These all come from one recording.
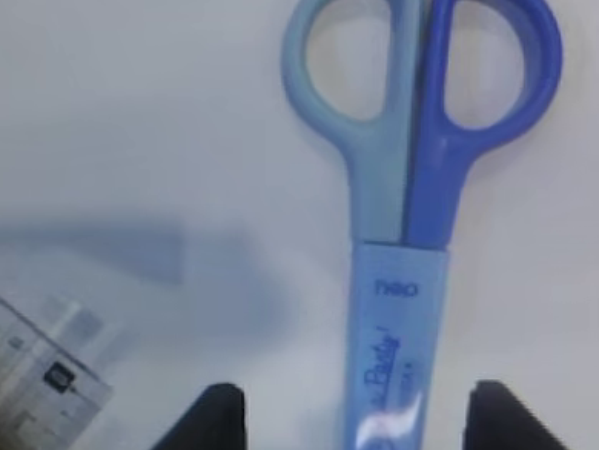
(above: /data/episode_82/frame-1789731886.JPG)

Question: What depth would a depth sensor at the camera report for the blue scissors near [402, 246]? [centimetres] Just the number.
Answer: 15.0

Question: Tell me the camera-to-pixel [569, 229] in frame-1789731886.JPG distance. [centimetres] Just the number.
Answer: 15.4

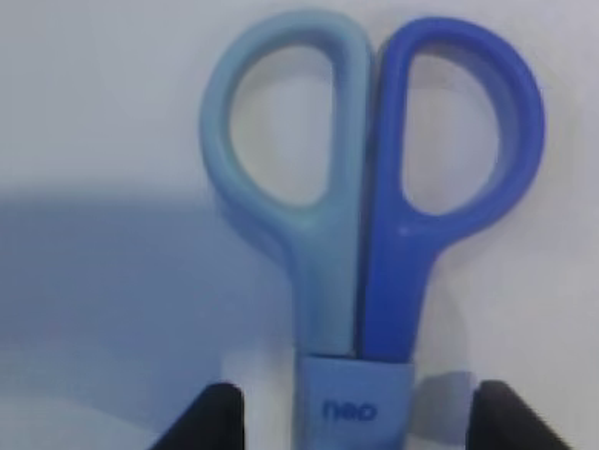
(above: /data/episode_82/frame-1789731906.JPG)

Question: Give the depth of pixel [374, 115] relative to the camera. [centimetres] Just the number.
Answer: 12.0

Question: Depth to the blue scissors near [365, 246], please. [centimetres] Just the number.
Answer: 12.1

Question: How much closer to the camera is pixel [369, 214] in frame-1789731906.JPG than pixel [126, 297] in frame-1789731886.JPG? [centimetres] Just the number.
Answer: 4.3

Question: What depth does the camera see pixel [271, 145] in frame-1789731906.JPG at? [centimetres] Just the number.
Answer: 12.4

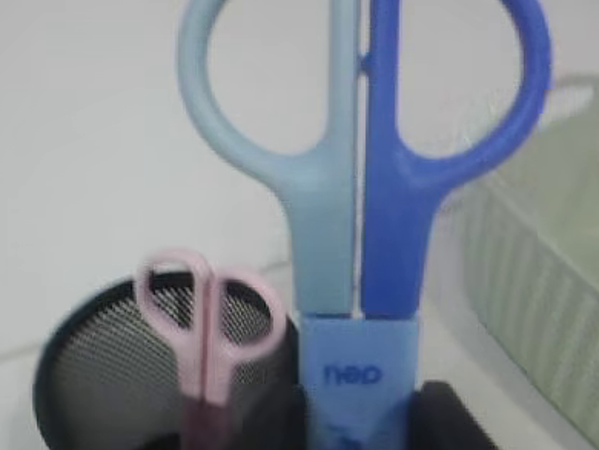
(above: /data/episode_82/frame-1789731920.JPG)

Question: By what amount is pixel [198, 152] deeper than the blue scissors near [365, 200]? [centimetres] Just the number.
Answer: 35.3

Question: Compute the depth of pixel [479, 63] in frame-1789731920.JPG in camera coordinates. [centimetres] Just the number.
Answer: 55.8

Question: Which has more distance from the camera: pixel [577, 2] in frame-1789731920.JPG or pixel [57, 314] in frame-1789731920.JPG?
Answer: pixel [577, 2] in frame-1789731920.JPG

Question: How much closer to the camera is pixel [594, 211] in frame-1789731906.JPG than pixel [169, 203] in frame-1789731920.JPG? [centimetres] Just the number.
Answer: 30.7

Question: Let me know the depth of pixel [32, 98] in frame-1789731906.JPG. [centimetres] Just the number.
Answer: 12.5

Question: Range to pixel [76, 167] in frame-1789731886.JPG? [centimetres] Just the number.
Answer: 16.0

